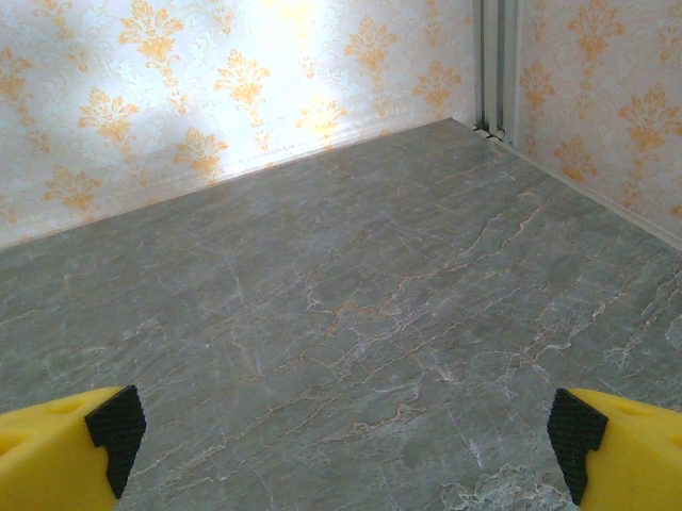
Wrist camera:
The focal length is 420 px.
| pixel 357,158 depth | 46 cm |
| pixel 412,201 depth | 36 cm |
| pixel 363,33 depth | 44 cm |
| pixel 275,191 depth | 43 cm |
| pixel 607,227 depth | 29 cm |
| pixel 327,204 depth | 39 cm |
